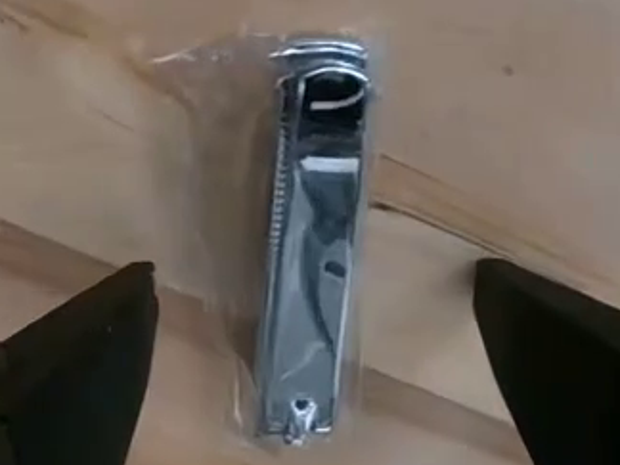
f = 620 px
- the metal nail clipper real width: 0.013m
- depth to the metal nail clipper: 0.095m
